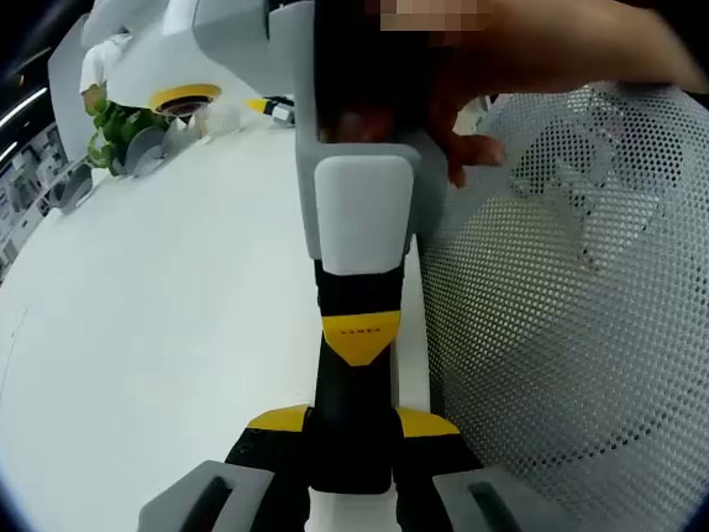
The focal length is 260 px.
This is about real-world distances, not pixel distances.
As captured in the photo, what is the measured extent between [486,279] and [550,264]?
0.045 metres

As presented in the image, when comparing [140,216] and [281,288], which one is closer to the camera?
[281,288]

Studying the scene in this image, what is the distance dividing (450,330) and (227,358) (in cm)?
14.1

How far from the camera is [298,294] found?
0.170 m

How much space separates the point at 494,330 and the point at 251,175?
30.3 centimetres

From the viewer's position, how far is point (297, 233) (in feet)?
0.698

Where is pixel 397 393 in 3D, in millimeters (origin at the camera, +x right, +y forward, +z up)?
(22, 124, -66)

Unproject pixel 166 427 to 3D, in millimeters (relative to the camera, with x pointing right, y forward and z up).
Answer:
(-111, 101, -94)

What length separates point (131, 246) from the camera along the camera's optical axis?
0.212 m

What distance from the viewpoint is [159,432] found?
3.84 inches

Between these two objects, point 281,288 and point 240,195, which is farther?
point 240,195

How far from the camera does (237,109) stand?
16.51 inches

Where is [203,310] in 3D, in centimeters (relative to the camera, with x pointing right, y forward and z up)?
(-10.7, 16.0, -3.1)

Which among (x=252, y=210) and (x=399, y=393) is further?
(x=252, y=210)

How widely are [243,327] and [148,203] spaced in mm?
282

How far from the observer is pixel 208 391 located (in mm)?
121

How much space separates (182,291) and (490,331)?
216mm

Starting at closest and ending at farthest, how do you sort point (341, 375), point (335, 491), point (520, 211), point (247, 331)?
point (335, 491)
point (341, 375)
point (520, 211)
point (247, 331)

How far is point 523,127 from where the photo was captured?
12.2 cm

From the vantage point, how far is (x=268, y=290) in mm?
173

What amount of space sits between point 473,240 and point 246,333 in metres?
0.159

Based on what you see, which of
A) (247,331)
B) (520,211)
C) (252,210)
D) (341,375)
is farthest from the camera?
(252,210)

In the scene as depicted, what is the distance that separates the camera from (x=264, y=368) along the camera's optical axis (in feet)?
0.440
